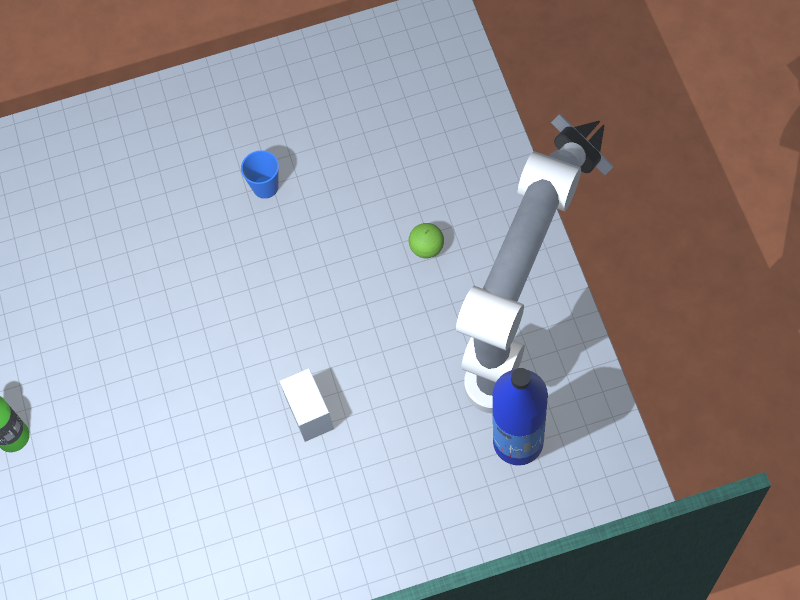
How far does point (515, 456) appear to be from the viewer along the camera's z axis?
100.21 inches

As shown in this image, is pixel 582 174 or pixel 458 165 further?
pixel 582 174

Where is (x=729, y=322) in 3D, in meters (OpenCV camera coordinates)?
(0.758, 0.052, 3.457)

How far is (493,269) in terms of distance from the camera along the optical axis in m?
2.377

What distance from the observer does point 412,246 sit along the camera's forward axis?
272.5cm

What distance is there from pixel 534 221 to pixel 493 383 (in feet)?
0.995

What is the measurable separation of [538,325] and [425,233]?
0.860 feet

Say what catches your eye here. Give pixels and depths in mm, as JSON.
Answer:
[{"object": "block", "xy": [307, 404], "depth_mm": 2564}, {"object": "cup", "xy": [261, 173], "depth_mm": 2837}]

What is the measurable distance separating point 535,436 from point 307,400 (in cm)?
39.6

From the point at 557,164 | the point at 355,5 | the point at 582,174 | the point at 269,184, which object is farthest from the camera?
the point at 355,5

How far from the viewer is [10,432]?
8.477ft

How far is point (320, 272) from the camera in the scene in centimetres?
276.1

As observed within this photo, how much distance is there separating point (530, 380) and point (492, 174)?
1.986ft

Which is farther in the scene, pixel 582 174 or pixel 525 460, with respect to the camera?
pixel 582 174

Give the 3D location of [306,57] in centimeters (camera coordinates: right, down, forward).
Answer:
(-18.4, -47.7, 295.4)

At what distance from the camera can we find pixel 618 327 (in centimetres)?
346.8

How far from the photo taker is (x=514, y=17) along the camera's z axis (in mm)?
3831

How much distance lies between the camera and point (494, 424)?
8.145 ft
